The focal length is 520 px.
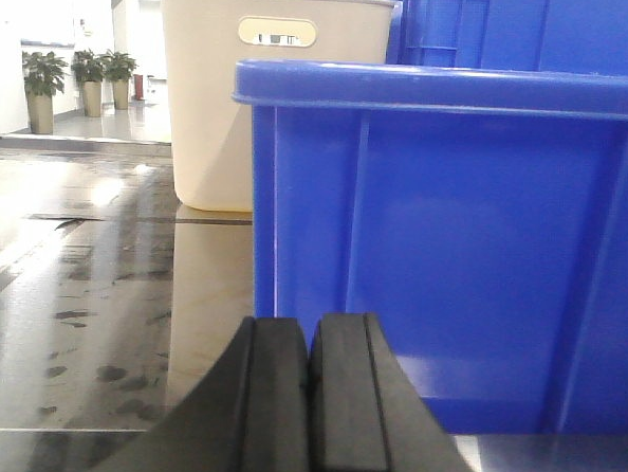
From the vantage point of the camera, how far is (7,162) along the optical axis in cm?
73.0

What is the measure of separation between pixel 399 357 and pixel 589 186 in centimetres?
10.0

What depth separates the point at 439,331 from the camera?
21.8 centimetres

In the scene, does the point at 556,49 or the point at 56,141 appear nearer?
the point at 556,49

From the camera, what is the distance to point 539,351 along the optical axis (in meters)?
0.225

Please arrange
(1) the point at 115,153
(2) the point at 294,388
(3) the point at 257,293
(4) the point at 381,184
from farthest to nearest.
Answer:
(1) the point at 115,153
(3) the point at 257,293
(4) the point at 381,184
(2) the point at 294,388

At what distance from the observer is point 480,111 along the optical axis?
17.8 centimetres

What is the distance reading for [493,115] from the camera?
0.607ft

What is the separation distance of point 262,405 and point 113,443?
0.496 feet

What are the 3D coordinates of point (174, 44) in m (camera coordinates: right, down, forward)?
(-0.129, -0.177, 0.479)

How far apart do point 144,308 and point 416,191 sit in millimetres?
221

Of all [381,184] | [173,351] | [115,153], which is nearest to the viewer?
[381,184]

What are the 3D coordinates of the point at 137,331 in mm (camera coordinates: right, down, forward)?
(-106, 58, 316)

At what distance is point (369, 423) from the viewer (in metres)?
0.077

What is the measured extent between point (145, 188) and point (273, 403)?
0.594m

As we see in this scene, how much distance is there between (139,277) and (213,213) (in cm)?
17.2

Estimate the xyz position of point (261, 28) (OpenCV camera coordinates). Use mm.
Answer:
(-49, -195, 485)

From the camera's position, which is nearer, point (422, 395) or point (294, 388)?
point (294, 388)

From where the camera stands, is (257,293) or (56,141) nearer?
(257,293)

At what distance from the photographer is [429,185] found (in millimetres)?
195

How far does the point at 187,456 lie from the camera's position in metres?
0.068

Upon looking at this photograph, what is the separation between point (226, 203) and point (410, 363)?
1.196ft

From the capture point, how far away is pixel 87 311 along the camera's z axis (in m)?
0.336
